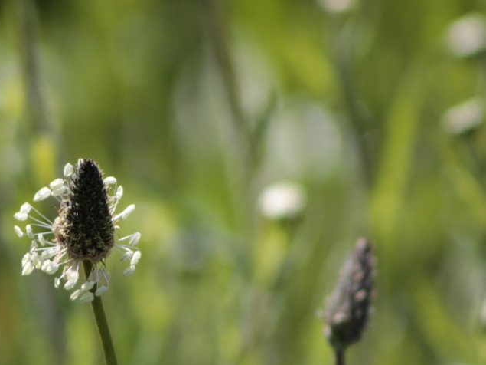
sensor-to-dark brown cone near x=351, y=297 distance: 23 cm
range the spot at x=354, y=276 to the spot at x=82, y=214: 5 cm
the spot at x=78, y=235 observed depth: 21 cm
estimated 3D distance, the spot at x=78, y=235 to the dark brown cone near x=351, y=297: 5 cm
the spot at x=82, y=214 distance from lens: 21 cm
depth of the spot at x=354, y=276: 23 cm
